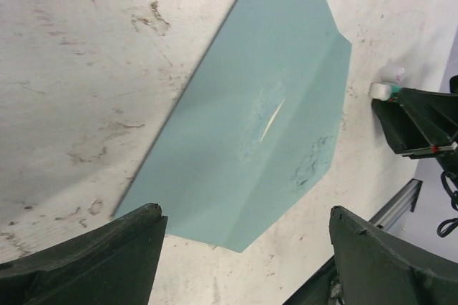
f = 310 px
Question: The tube at <382, 90> on the left side of the tool?
Answer: no

Question: What's the forward offset of the tube at <382, 90> from the fingertips along the tool axis? Use mm. No need to be exact. Digits only.
Answer: 237

